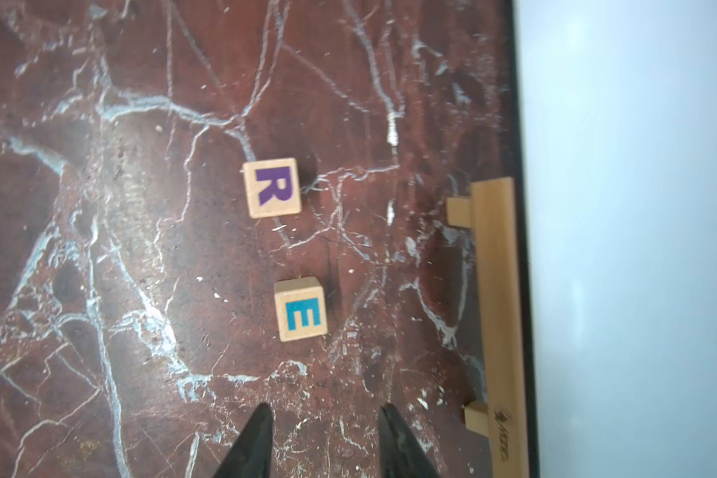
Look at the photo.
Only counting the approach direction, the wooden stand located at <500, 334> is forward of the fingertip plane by 2.8 inches.
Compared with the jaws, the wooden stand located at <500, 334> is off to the right.
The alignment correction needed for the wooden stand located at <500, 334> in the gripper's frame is 4.0 inches to the right and 1.1 inches down.
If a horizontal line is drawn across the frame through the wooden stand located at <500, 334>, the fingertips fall below it.
